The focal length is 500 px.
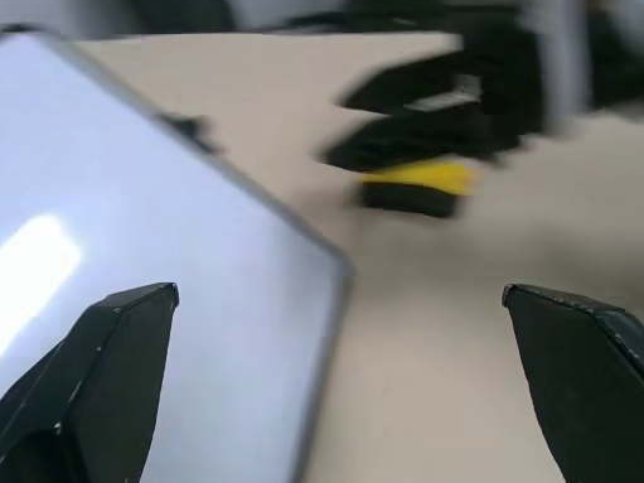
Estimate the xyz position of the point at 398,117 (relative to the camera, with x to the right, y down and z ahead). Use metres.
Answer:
(0.038, -0.062, 0.254)

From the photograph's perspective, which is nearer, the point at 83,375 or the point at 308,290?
the point at 83,375

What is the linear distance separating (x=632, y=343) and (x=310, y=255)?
0.234 m

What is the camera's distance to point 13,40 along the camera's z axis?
23.1 centimetres

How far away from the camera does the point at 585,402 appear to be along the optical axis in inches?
3.02

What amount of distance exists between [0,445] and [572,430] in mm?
82

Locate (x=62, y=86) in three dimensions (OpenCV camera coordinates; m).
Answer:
(-0.126, -0.075, 0.236)

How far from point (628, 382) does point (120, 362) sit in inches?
2.80

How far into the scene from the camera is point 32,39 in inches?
9.50

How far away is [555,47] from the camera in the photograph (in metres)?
0.221

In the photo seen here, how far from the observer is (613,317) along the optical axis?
0.251 feet

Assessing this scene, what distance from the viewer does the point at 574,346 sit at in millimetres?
81

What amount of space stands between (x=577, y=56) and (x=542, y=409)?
18.8 centimetres

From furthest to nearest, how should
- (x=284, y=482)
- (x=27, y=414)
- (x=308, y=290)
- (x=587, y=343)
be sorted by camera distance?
(x=308, y=290) > (x=284, y=482) > (x=587, y=343) > (x=27, y=414)

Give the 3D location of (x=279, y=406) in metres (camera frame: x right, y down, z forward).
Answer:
(-0.020, 0.076, 0.226)

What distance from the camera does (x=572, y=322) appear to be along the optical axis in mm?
82

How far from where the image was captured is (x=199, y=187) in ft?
0.855

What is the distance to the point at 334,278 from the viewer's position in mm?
308

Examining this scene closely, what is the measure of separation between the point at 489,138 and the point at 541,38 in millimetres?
47

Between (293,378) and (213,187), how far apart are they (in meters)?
0.110

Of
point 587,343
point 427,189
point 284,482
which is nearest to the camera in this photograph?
point 587,343

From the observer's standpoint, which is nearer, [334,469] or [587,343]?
[587,343]

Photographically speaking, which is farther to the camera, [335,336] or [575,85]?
[335,336]
